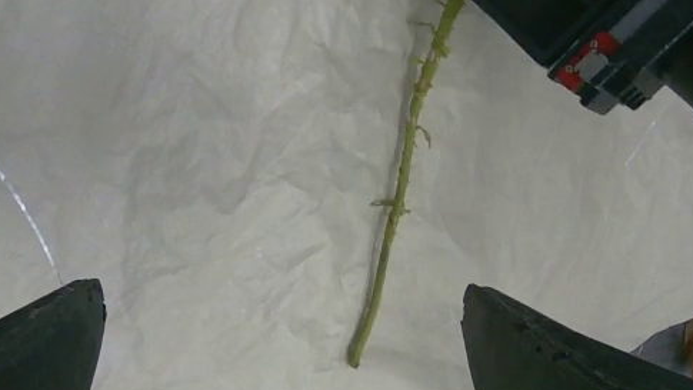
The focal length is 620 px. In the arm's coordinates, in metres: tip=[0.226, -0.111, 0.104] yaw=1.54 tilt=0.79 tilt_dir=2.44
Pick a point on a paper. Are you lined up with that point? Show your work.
Paper: at (49, 76)
Spot straight below the gripper: (144, 205)
Gap right in the image: about -0.029 m
Gap up in the image: about 0.047 m
Image right, in the arm's axes = (cos(yaw), sin(yaw)) = (cos(1.54), sin(1.54)) = (0.031, 1.000)
Image up, in the arm's axes = (-sin(yaw), cos(yaw)) = (-1.000, 0.031)
Move = gap right * image right + gap up * image up = -0.029 * (0.031, 1.000) + 0.047 * (-1.000, 0.031) = (-0.048, -0.028) m
Target = tip + move = (0.226, -0.111) + (-0.048, -0.028) = (0.178, -0.139) m
Length of the move = sqrt((-0.048)^2 + (-0.028)^2) = 0.056 m
Lined up (within 0.02 m)? 0.056 >= 0.02, so no
